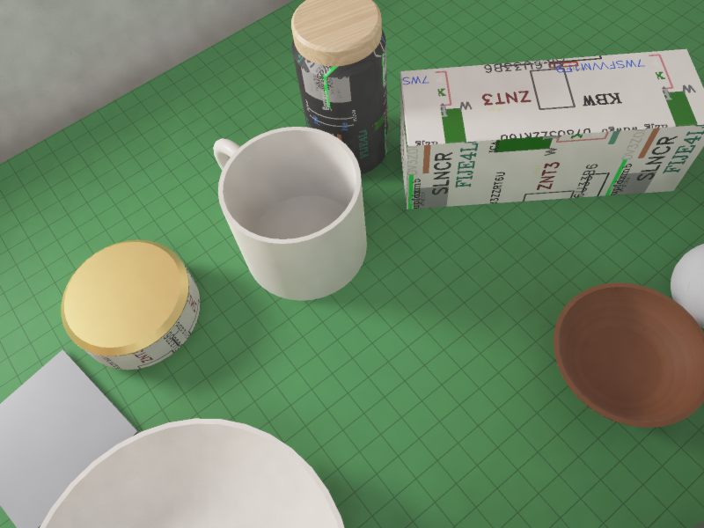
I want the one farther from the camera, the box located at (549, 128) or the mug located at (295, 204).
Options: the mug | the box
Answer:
the mug
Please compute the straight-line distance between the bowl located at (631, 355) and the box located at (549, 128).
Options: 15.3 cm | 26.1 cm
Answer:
15.3 cm
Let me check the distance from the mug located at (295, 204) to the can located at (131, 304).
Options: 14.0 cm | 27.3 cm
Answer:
14.0 cm
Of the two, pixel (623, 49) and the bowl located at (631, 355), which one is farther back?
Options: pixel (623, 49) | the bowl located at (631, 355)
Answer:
pixel (623, 49)
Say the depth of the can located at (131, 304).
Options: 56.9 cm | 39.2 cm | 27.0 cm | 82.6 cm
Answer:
39.2 cm
